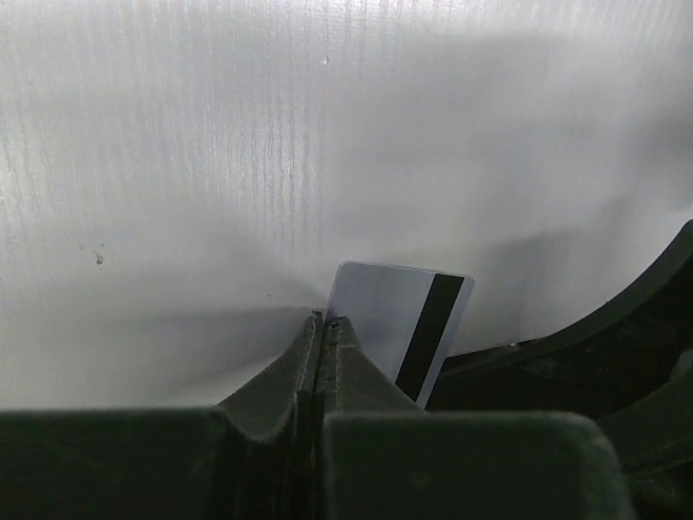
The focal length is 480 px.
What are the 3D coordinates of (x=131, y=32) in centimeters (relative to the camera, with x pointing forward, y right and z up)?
(9.9, -4.5, 4.8)

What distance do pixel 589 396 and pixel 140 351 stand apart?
0.464 ft

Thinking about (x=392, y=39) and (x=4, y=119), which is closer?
(x=4, y=119)

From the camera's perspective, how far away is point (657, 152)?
0.583 feet

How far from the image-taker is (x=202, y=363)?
0.455 ft

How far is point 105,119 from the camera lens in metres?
0.104

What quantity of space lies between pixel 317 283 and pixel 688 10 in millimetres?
152

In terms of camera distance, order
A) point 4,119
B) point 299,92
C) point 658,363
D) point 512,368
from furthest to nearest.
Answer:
point 512,368
point 658,363
point 299,92
point 4,119

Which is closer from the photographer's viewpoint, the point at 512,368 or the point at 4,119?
the point at 4,119

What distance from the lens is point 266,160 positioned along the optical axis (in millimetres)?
122

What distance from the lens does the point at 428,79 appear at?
13.0 cm

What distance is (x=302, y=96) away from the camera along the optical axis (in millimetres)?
119

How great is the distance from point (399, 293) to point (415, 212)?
2.8 centimetres

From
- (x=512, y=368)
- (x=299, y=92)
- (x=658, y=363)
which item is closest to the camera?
(x=299, y=92)

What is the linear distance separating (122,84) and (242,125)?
27 millimetres

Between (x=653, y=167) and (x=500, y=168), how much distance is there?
7.5 cm

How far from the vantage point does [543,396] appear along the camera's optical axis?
0.533ft

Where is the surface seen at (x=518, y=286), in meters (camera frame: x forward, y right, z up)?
(0.178, 0.065, -0.010)

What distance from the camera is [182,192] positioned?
11.7 centimetres

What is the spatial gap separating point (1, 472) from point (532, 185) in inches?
6.30

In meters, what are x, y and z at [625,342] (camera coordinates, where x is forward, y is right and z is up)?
(0.145, 0.087, -0.026)

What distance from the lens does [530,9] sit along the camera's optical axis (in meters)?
0.133

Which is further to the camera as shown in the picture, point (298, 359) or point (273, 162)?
point (273, 162)
